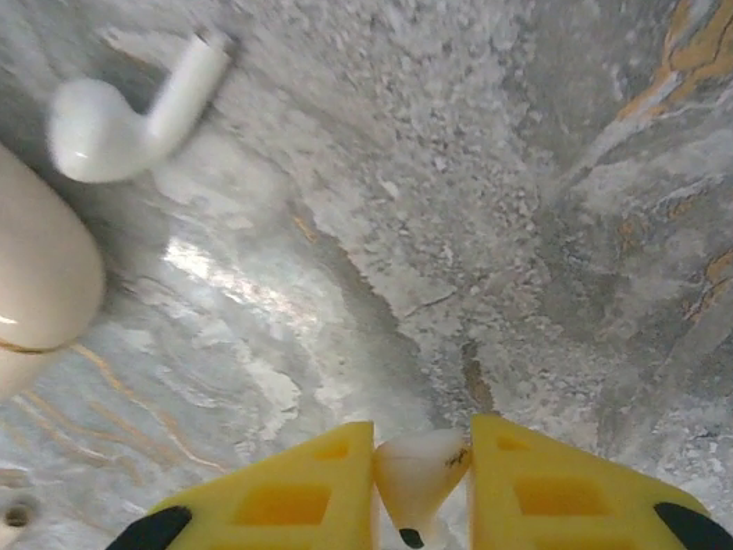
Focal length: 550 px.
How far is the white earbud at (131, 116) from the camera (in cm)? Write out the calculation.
Physical span ≈ 2.8 cm
Edge pixels: (50, 148), (220, 83)
Apparent span = sqrt((220 - 50)^2 + (148 - 83)^2) = 182 px
Distance = focal length * physical span / apparent span = 550 * 2.8 / 182 = 8.5 cm
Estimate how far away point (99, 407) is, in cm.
11.2
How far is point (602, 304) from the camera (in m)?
0.098
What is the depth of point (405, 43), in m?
0.084
